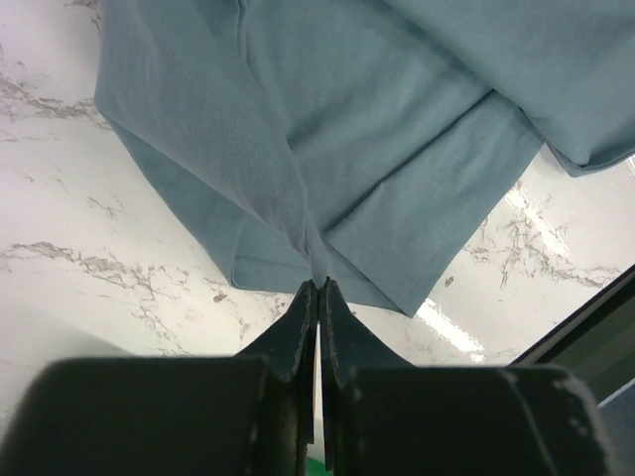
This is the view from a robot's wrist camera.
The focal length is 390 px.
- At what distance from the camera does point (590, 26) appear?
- 256 millimeters from the camera.
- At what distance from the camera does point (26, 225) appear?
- 246 millimeters from the camera.
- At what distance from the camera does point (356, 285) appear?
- 315 millimeters from the camera.
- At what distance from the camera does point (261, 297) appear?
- 303 millimeters from the camera.
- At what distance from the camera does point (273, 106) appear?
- 241 millimeters from the camera.
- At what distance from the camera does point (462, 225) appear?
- 308 millimeters from the camera.
